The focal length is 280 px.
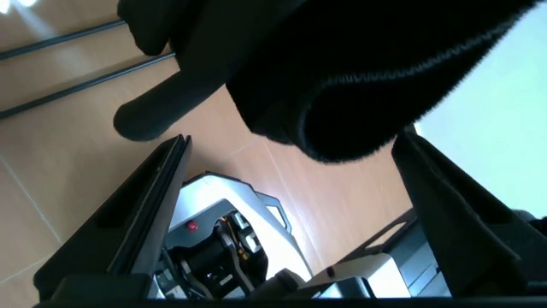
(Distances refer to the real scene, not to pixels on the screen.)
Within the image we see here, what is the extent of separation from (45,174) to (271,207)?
764 millimetres

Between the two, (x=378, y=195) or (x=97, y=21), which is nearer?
(x=97, y=21)

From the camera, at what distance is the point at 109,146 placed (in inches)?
39.29

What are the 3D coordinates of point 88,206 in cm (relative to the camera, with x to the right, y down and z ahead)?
(-64.0, 18.6, 96.4)

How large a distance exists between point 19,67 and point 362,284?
116.3 centimetres

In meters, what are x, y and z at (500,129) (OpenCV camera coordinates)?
(1.101, -0.113, 1.347)

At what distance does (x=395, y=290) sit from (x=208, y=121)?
960mm

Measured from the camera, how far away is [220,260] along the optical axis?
0.933 m

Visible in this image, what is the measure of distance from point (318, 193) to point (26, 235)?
3.720ft

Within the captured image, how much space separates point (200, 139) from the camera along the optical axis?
1.143m

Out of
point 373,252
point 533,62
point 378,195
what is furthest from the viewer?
point 378,195

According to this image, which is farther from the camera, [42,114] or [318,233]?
[318,233]

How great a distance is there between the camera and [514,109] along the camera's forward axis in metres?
1.269

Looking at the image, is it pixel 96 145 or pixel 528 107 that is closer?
pixel 96 145

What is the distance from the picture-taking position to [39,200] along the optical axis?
90.7 centimetres

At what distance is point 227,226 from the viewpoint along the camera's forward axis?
987mm

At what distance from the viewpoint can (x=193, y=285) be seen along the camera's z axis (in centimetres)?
88.2

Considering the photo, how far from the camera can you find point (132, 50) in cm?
103.3

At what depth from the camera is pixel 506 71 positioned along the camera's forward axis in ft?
4.047

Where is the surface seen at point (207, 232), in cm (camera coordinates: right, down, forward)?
(-21.4, 25.9, 91.5)

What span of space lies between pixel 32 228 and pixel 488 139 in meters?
1.962

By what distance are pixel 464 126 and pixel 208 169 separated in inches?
52.46

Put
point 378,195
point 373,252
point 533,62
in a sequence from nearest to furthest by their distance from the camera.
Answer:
point 373,252 → point 533,62 → point 378,195
